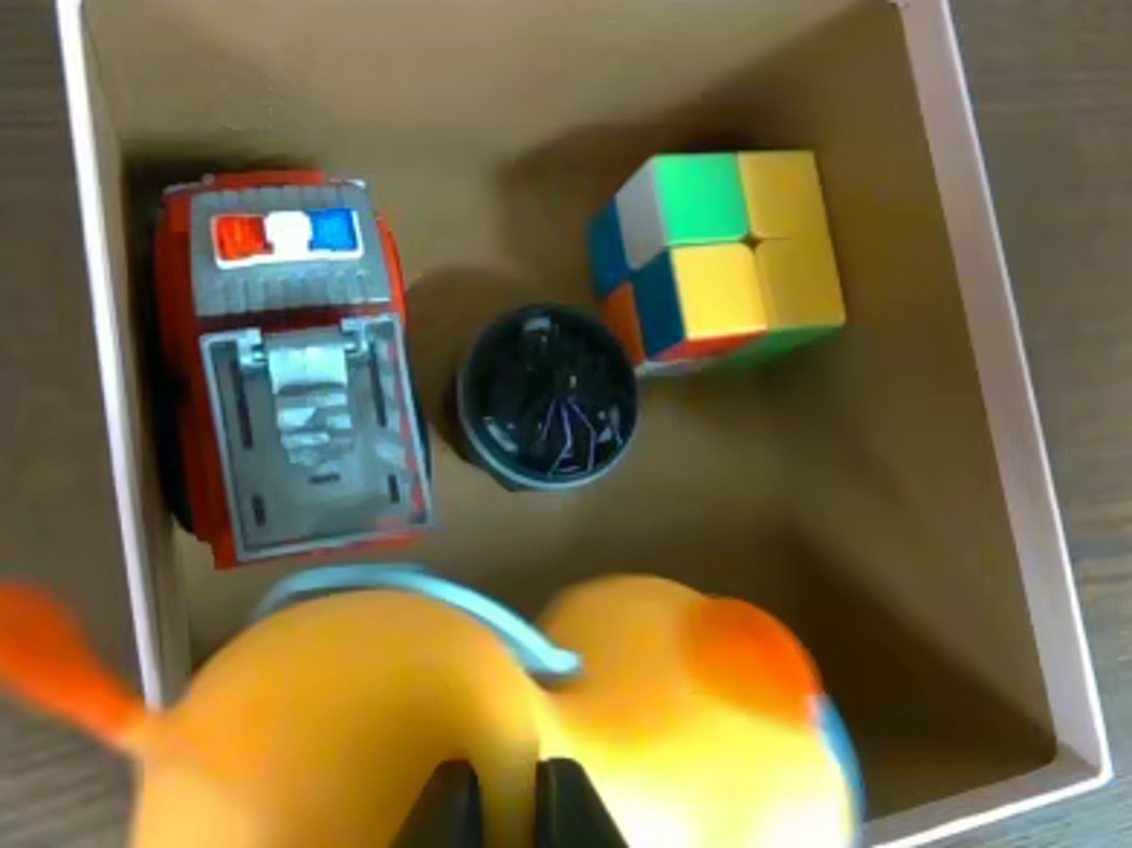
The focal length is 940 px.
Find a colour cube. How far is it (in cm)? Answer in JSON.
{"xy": [719, 287], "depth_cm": 24.5}
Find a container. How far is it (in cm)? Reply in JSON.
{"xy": [826, 490], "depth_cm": 27.6}
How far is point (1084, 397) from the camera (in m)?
0.337
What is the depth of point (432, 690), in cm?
9.6
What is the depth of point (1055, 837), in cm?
30.9
